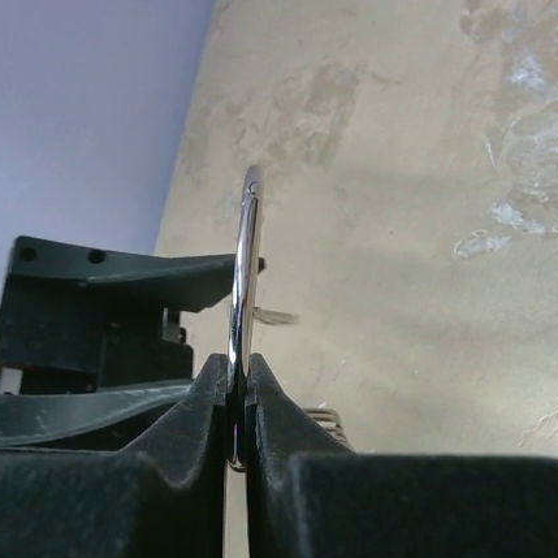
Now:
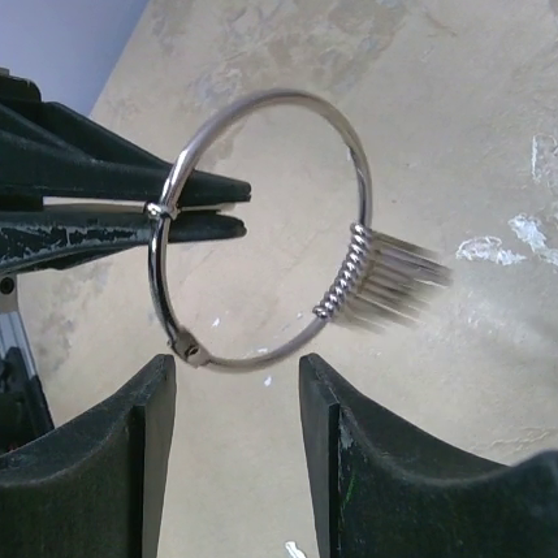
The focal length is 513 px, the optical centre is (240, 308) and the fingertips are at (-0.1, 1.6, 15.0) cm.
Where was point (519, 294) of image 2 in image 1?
[516, 271]
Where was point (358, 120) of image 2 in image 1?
[346, 179]
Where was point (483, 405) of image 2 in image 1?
[519, 387]
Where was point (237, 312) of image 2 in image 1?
[294, 379]
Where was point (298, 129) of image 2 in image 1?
[303, 204]
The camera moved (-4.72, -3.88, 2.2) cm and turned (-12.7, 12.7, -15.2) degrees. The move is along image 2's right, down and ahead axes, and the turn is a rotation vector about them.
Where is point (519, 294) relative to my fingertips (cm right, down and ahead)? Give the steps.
In image 1: (516, 271)
Lens distortion: small
With the camera's turn undone = (516, 271) rotated by (12.7, -12.7, 15.2) degrees = (403, 218)
Shift in x = 403 − 519 = -116 px
Pixels from centre = 403 − 240 = 163 px
Depth = (focal length × move right − pixels from centre × move ahead) ÷ shift = (513 × (-4.72) − 163 × 2.2) ÷ (-116) = (-2421.36 − 358.6) ÷ (-116) = -2779.96 ÷ (-116) = 24.0 cm
Right of the camera ≈ 13.2 cm
Down from the camera ≈ -0.7 cm
Offset = (right, down, depth) − fingertips = (13.2, -0.7, 24.0) − (-0.1, 1.6, 15.0) = (13.3, -2.3, 9.0) cm
Between the fingers? no
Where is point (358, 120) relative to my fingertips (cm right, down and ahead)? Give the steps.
In image 1: (346, 179)
Lens distortion: small
With the camera's turn undone = (346, 179) rotated by (12.7, -12.7, 15.2) degrees = (282, 76)
Shift in x = 282 − 358 = -76 px
Pixels from centre = 282 − 240 = 42 px
Depth = (focal length × move right − pixels from centre × move ahead) ÷ shift = (513 × (-4.72) − 42 × 2.2) ÷ (-76) = (-2421.36 − 92.4) ÷ (-76) = -2513.76 ÷ (-76) = 33.1 cm
Right of the camera ≈ 7.7 cm
Down from the camera ≈ -12.2 cm
Offset = (right, down, depth) − fingertips = (7.7, -12.2, 33.1) − (-0.1, 1.6, 15.0) = (7.8, -13.8, 18.1) cm
Between the fingers? no
